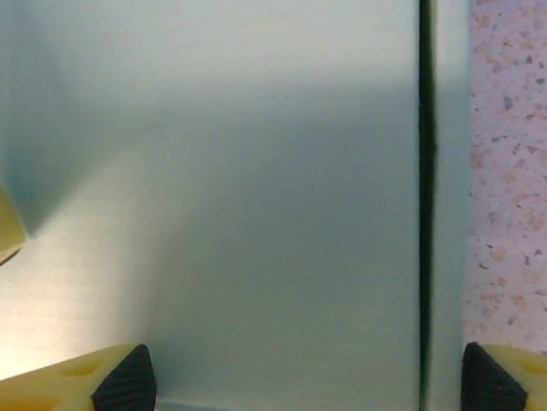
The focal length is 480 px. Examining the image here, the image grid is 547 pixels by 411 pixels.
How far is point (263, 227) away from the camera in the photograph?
90mm

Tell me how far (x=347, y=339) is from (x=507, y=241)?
2.20 inches

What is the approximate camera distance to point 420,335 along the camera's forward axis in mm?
83

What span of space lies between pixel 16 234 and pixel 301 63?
6.6 cm

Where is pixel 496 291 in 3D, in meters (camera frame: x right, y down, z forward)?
(0.055, 0.021, 0.117)

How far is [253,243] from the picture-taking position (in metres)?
0.09

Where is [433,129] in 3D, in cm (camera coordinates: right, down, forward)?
(2.7, -1.3, 8.1)

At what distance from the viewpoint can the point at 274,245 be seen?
0.09 m

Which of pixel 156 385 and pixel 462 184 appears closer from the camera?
pixel 462 184

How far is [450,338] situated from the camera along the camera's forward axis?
3.20 inches

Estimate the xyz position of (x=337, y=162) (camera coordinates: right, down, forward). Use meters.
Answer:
(0.012, -0.008, 0.086)

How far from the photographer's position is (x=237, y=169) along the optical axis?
91 mm

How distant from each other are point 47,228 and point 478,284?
102mm

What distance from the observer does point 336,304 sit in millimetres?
86

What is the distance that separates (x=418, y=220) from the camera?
0.08 metres

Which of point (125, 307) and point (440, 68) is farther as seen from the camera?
point (125, 307)

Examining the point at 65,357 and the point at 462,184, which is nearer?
the point at 462,184

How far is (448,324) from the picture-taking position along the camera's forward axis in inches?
3.21

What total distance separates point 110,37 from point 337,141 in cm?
5.2
